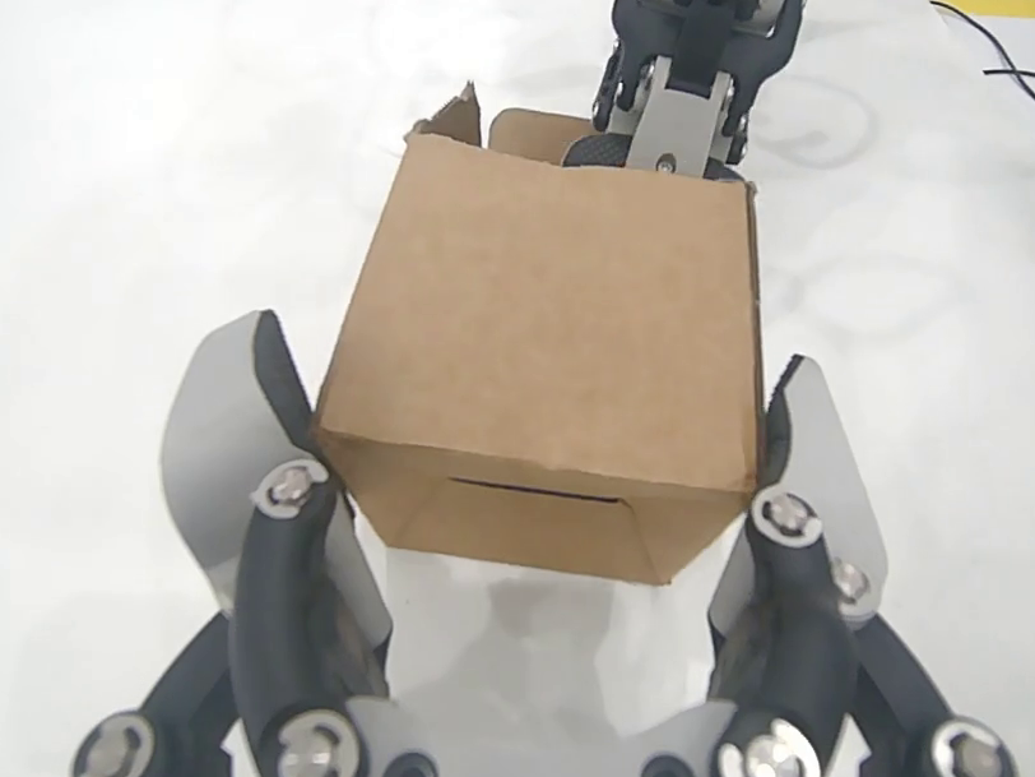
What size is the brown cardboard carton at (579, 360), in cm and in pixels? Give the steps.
True span ≈ 7.8 cm
Edge pixels: (353, 294), (758, 412)
Span in pixels = sqrt((758 - 353)^2 + (412 - 294)^2) = 422 px
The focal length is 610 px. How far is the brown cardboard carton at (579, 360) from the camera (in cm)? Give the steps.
Distance from the camera = focal length * true span / span in pixels = 610 * 7.8 / 422 = 11.3 cm
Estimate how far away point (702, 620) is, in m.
0.169
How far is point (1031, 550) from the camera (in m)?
0.184
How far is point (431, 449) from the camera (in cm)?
10.4
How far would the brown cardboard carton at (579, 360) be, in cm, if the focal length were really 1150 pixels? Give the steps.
Distance from the camera = focal length * true span / span in pixels = 1150 * 7.8 / 422 = 21.3 cm
